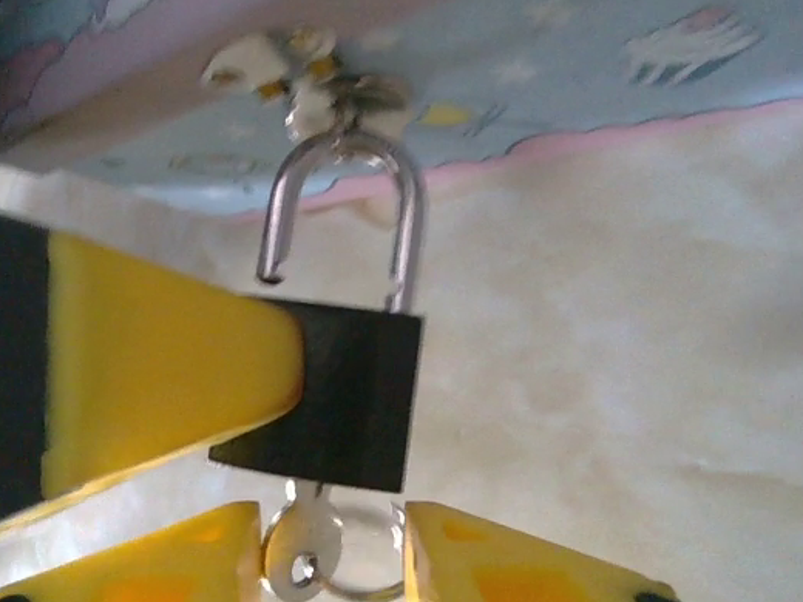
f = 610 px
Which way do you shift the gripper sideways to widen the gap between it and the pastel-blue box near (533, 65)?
left
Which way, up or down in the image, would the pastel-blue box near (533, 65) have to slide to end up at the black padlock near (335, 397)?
down
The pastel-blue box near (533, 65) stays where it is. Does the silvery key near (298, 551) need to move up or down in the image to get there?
up
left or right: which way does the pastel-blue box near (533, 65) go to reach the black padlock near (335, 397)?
left
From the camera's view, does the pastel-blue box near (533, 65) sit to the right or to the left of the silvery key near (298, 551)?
right
